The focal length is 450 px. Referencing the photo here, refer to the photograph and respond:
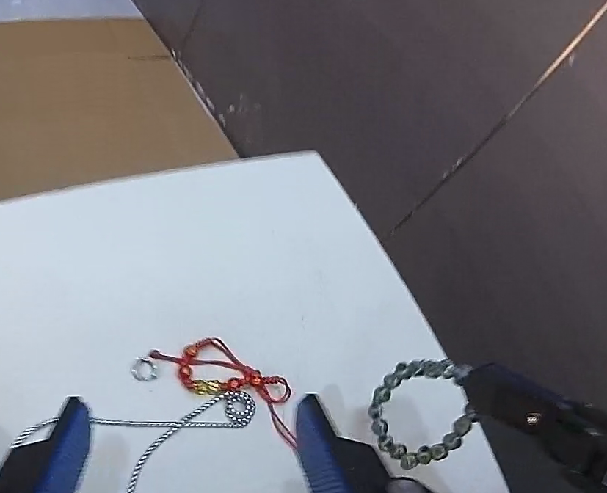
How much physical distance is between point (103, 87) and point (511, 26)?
0.869m

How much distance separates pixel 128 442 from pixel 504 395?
174 mm

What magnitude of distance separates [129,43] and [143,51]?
5.1 centimetres

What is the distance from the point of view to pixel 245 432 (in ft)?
0.727

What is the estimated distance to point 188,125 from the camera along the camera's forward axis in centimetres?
101.2

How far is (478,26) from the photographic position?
0.579 metres

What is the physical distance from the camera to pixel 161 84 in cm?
105.4

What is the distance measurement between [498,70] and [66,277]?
61.5 cm

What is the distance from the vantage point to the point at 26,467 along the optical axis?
0.068 meters

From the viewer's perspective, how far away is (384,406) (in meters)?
0.279

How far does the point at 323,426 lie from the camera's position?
10.0cm

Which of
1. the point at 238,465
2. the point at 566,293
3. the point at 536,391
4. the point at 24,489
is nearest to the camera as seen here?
the point at 24,489

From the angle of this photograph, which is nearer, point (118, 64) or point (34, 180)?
point (34, 180)

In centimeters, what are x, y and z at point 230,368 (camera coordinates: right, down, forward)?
(-3.8, 6.6, 23.7)

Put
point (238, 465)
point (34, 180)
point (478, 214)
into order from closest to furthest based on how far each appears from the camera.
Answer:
point (238, 465)
point (478, 214)
point (34, 180)

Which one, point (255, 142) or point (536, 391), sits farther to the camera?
point (255, 142)

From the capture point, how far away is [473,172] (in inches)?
25.42

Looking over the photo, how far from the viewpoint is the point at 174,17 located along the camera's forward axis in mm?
1103

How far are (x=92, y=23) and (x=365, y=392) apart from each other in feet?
4.145

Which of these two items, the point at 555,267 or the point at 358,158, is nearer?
the point at 555,267

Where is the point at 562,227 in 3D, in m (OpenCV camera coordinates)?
(0.366, -0.034, 0.556)

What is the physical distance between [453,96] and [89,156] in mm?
678

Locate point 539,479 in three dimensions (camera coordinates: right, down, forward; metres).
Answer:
(0.416, 0.354, 0.600)
